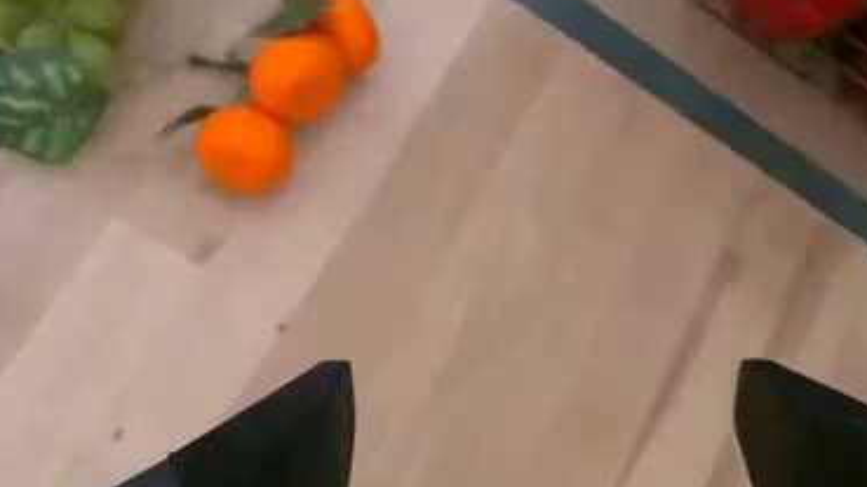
> From the wrist camera's view, which side of the green leaf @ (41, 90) faces toward the gripper: right or left?
right
> Should a person facing the camera turn left to look at the green leaf?
no
